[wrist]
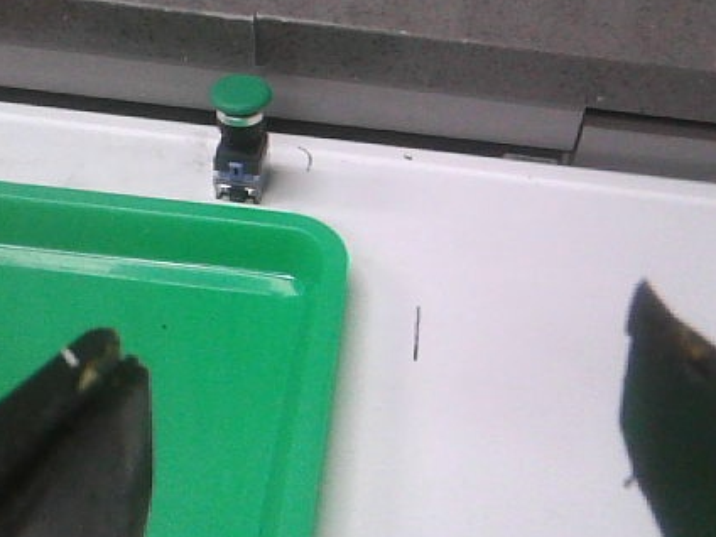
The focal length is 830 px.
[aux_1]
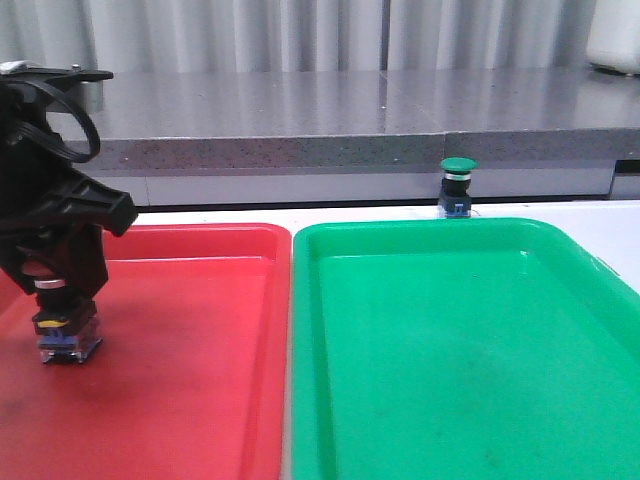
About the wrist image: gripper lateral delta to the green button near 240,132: Left: 80 mm
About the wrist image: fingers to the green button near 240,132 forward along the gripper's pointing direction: 379 mm
